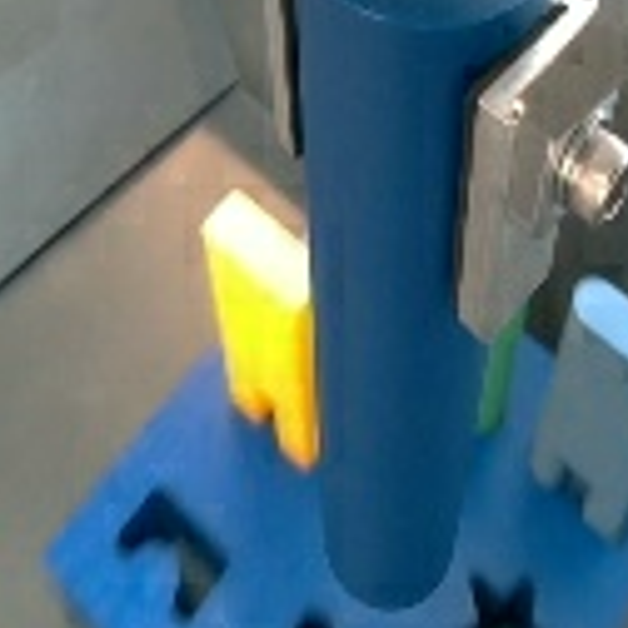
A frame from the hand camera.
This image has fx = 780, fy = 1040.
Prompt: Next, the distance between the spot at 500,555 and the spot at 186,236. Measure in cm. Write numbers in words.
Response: Twenty-seven centimetres

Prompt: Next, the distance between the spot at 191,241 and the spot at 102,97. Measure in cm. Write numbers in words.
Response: Ten centimetres

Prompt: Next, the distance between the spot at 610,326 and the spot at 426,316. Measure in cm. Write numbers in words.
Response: Nineteen centimetres

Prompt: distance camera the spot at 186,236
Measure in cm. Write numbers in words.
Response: Fifty-three centimetres

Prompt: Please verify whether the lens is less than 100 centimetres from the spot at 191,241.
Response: Yes

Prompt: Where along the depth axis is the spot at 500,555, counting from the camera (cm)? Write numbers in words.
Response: Thirty-seven centimetres

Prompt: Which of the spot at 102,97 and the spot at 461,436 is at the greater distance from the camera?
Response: The spot at 102,97

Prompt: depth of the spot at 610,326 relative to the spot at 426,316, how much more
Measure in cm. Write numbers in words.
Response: Sixteen centimetres

